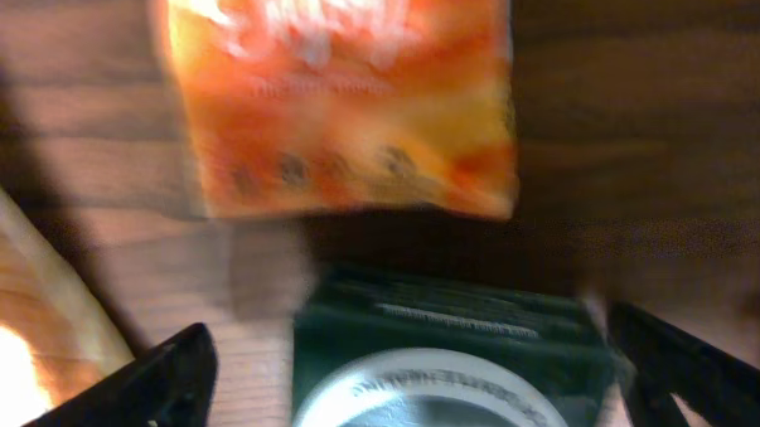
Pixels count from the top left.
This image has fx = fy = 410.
- Euclidean distance to the bag at (340, 71) from fingertips (centimeters): 6
